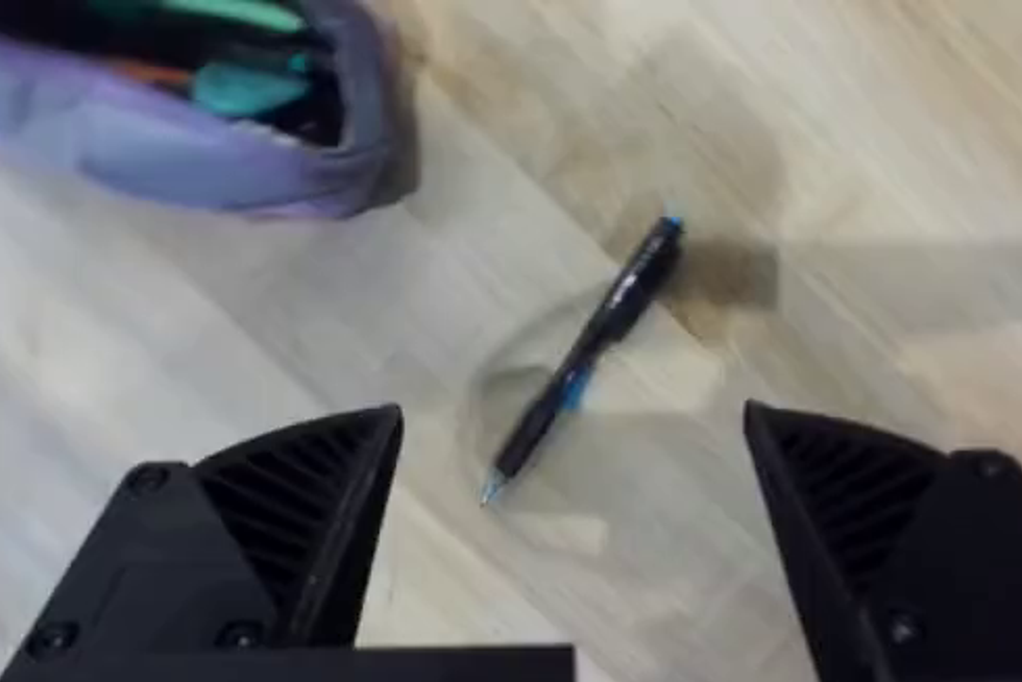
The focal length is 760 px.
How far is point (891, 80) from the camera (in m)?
0.294
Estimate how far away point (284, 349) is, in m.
0.340
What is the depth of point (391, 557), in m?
0.348
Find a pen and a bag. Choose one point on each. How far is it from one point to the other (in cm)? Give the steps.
Pen: pixel (587, 366), depth ≈ 31.9 cm
Bag: pixel (201, 94), depth ≈ 27.7 cm
Difference across the image ≈ 17.2 cm
Depth difference = 31.9 - 27.7 = 4.2 cm
Straight-line distance = √(difference across the image² + depth difference²) = √(17.2² + 4.2²) = 17.7 cm
